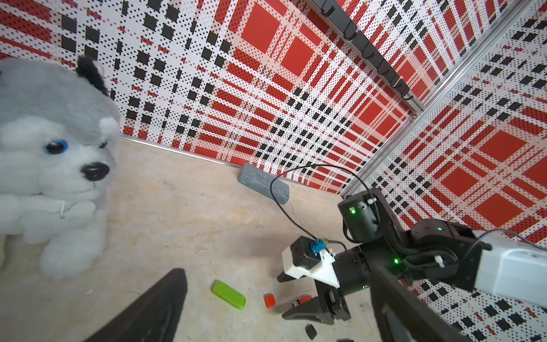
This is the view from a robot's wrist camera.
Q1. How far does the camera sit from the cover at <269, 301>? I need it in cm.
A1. 34.6cm

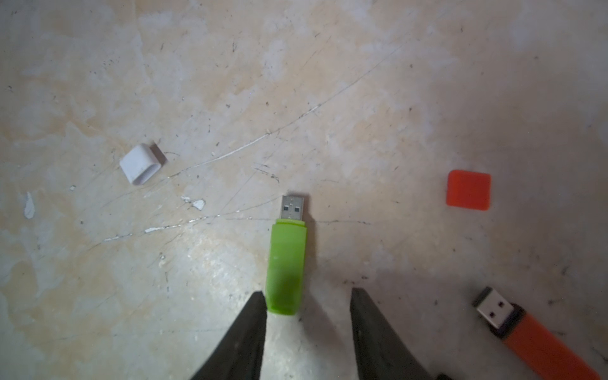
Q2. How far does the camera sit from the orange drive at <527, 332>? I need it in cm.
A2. 9.5cm

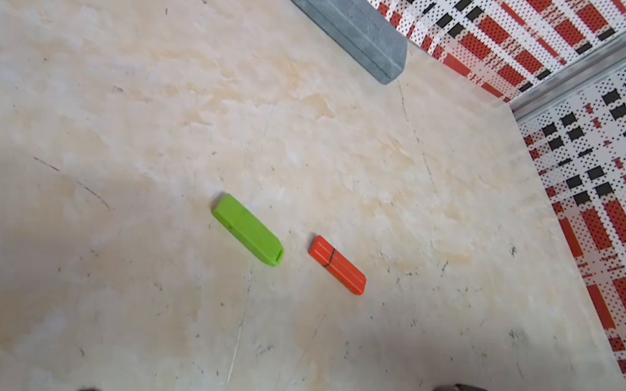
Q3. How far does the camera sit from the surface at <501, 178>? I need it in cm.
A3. 62.0cm

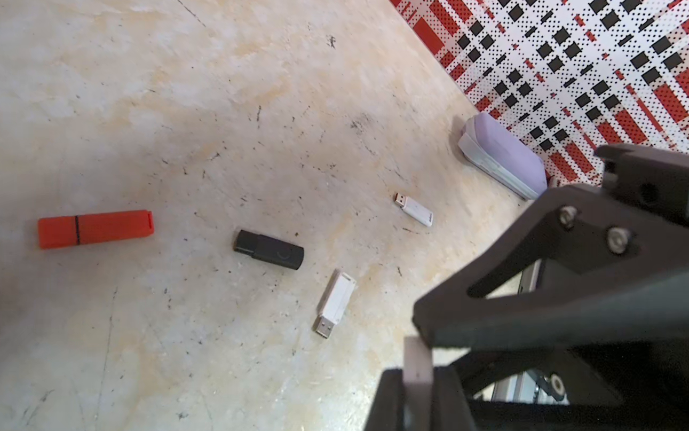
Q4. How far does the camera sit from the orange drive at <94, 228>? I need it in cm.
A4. 26.5cm

